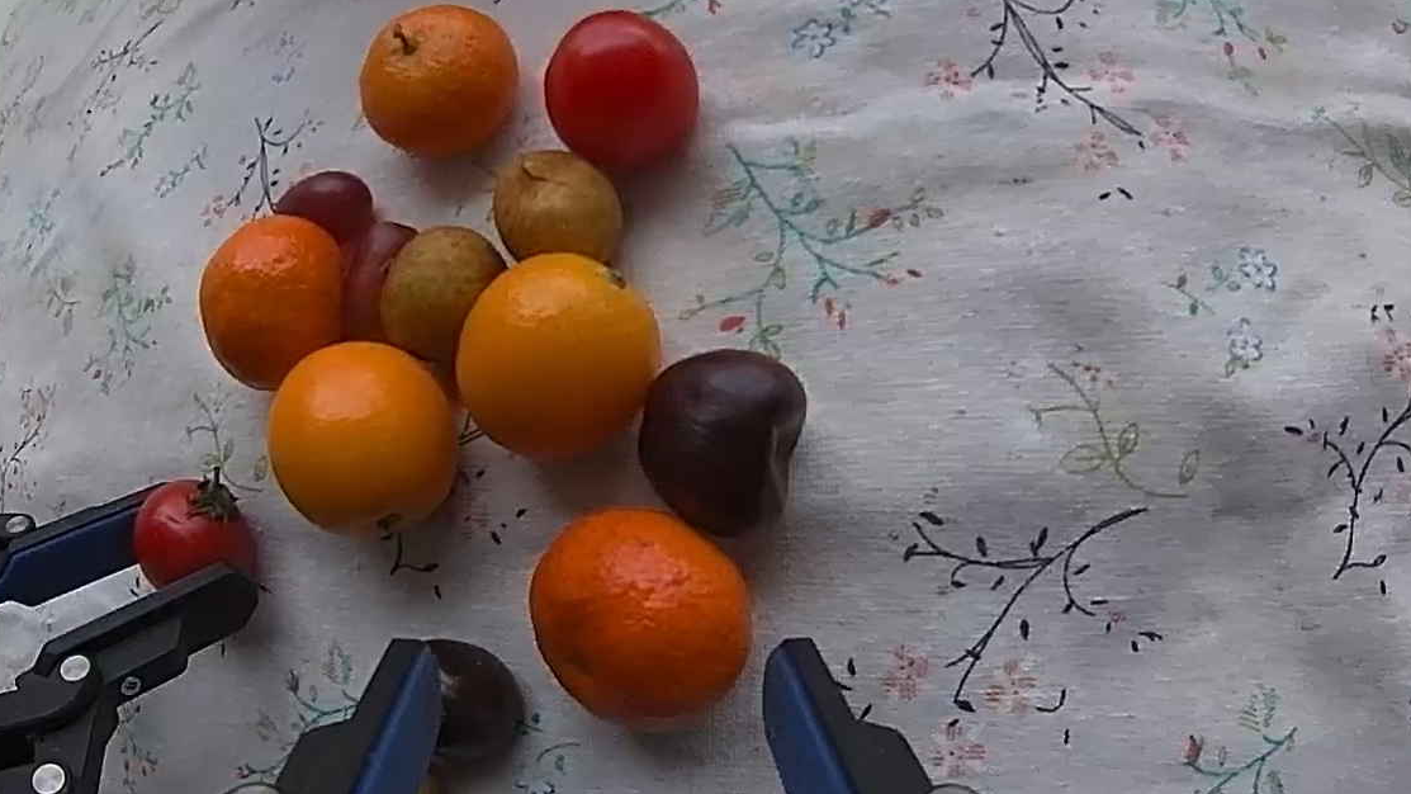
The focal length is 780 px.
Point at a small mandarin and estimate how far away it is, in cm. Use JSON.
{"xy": [638, 614], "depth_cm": 11.7}
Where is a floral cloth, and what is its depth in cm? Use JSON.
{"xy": [1163, 212], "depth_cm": 11.4}
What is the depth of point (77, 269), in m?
0.234
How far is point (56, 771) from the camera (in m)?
0.109
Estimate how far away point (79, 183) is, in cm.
24.4
